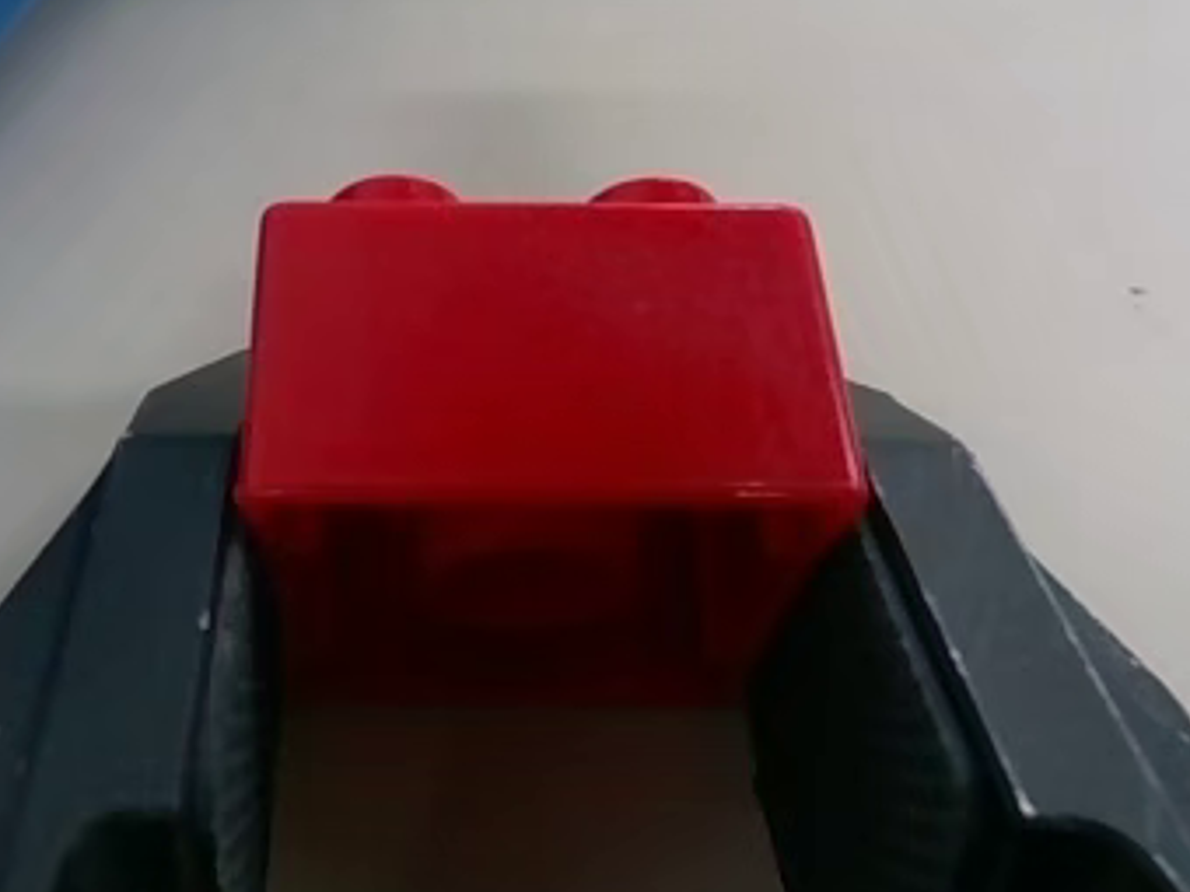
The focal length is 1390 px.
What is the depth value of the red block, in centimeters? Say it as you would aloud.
Seven centimetres.
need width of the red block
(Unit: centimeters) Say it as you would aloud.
Three centimetres.
